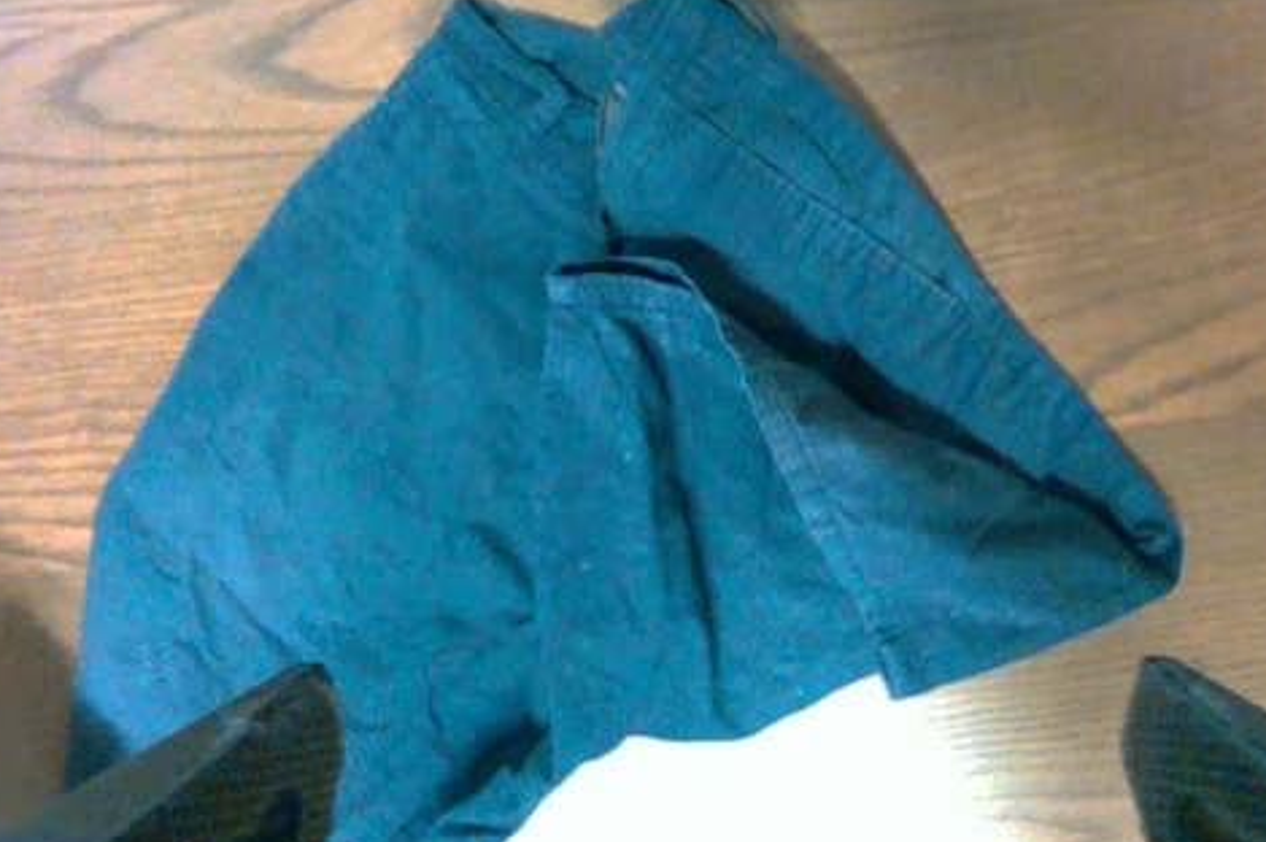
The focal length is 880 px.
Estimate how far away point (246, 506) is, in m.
0.438
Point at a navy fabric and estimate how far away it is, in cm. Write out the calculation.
Location: (622, 454)
Edges: (87, 599), (955, 240)
Size in the image = sqrt((955 - 87)^2 + (599 - 240)^2) = 939 px
Physical size: about 47.1 cm
Distance from the camera = focal length * physical size / size in the image = 880 * 47.1 / 939 = 44.1 cm
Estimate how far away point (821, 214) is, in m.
0.415
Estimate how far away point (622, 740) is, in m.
0.407
